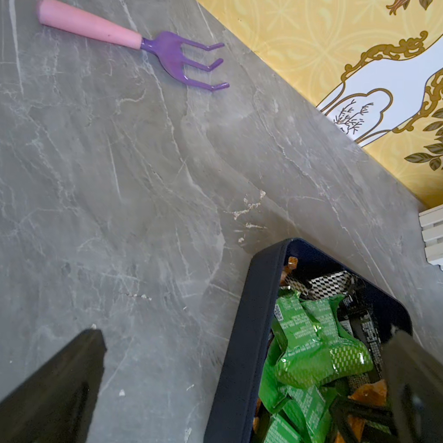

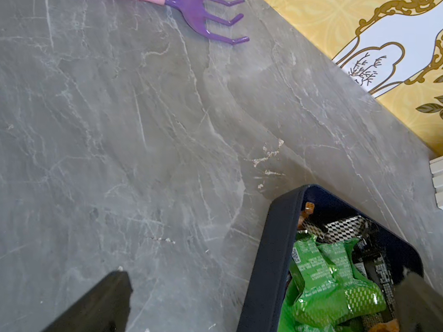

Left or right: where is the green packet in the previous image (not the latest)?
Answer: right
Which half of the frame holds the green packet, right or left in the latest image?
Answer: right
